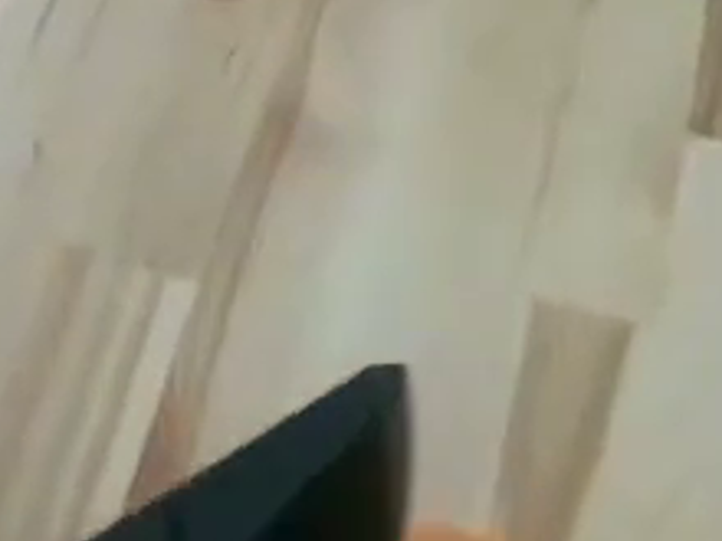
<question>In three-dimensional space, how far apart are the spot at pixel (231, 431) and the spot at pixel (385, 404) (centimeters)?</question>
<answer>22 centimeters</answer>
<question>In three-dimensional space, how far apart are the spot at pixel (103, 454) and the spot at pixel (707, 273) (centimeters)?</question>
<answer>19 centimeters</answer>
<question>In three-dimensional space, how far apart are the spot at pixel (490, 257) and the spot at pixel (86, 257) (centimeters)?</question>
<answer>12 centimeters</answer>
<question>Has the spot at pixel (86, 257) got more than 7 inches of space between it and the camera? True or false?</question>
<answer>true</answer>
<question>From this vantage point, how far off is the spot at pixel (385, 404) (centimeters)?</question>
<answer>10 centimeters</answer>
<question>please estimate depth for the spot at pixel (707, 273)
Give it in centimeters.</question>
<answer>33 centimeters</answer>
